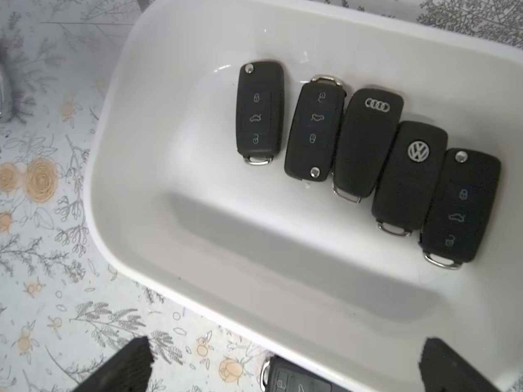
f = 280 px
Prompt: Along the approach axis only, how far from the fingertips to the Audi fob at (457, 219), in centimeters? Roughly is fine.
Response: 8 centimeters forward.

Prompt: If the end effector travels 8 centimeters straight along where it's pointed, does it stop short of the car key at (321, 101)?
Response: yes

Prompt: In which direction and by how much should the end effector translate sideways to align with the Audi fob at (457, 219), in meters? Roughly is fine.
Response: I'd say 0.10 meters to the right.

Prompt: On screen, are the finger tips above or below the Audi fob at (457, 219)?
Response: The finger tips appear below the Audi fob at (457, 219) in the image.

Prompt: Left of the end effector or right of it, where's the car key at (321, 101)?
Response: From what I can see, right.

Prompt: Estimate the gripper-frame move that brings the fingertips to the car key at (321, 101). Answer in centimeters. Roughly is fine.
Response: You'd move 2 centimeters to the right, 6 centimeters up and 13 centimeters forward.

